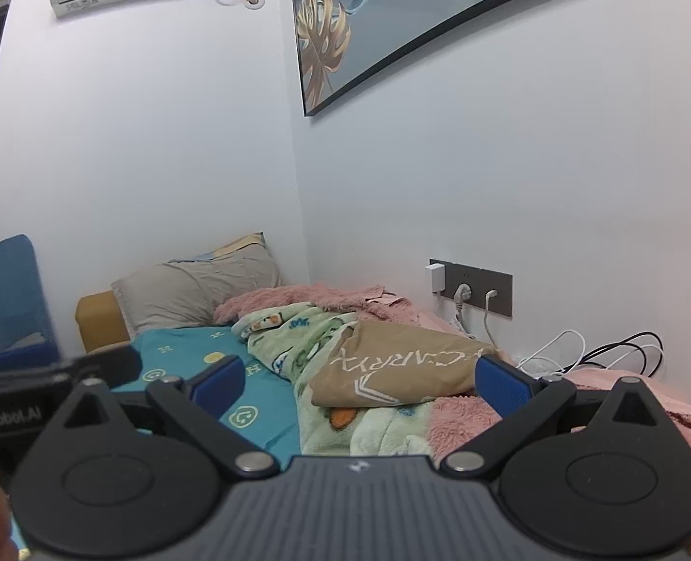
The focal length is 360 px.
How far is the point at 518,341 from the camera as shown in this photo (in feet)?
2.211

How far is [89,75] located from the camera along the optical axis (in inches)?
45.69

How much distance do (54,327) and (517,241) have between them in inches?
74.15

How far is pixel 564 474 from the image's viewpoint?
0.158 feet

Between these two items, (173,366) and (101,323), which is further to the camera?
(101,323)

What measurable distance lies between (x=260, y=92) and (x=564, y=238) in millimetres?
1383

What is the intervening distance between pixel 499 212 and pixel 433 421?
1.488ft

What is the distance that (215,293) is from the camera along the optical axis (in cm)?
132.1

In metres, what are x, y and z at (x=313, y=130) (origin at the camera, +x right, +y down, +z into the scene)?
(-0.125, -0.569, 1.289)

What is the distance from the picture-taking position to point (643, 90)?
332mm

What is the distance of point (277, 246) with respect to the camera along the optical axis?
1.543 meters

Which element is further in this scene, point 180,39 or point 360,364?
point 180,39

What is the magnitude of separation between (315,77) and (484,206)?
0.832 m

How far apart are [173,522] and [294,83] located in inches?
64.30

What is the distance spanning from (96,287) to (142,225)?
0.361 meters

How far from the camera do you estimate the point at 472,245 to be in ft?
2.430

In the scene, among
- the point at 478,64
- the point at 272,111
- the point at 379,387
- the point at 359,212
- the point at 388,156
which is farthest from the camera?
the point at 272,111

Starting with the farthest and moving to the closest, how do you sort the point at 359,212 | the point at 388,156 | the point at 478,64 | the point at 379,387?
the point at 359,212 > the point at 388,156 > the point at 478,64 > the point at 379,387

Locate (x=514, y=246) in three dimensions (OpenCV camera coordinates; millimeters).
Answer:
(324, -65, 640)

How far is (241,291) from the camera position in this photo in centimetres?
136.3

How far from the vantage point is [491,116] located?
61.0 cm

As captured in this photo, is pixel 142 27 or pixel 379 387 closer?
pixel 379 387

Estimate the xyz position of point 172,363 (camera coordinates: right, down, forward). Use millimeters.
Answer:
(-555, 265, 1043)
